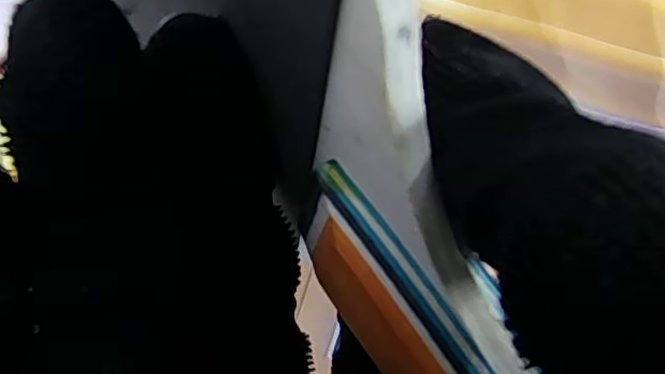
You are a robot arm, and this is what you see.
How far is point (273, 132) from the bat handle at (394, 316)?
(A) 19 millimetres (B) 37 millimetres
B
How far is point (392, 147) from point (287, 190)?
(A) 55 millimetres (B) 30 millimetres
B
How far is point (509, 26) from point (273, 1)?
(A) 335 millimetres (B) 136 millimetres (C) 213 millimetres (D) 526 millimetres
D
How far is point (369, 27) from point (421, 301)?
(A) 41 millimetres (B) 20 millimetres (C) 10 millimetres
A
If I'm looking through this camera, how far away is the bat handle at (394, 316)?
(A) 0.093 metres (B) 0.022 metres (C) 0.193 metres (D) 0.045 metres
A
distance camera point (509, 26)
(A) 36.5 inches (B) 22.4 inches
B
